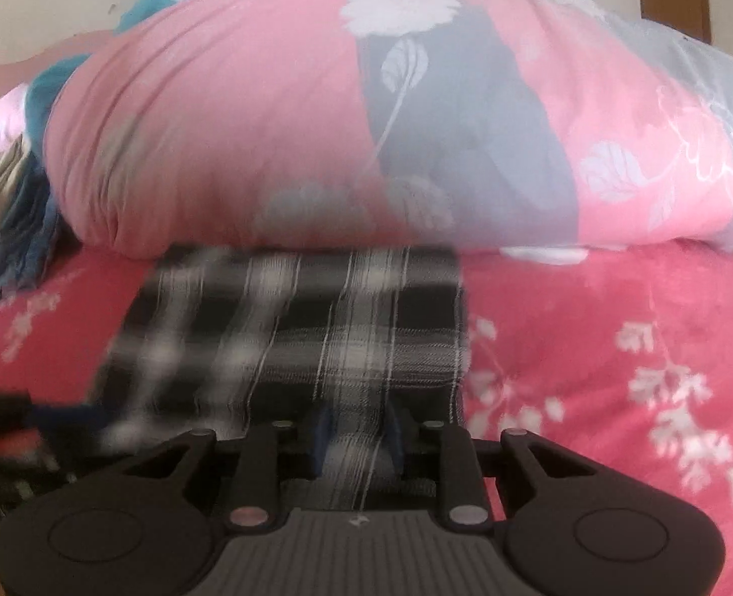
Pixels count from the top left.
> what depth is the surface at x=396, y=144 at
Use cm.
24.9 centimetres
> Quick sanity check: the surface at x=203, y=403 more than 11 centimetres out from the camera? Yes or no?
Yes
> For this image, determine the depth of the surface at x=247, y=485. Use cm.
6.0 centimetres
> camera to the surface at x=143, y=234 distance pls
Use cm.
33.3 centimetres
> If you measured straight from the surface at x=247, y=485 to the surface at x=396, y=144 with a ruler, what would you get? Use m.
0.241 metres
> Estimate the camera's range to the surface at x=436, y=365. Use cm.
17.0 centimetres
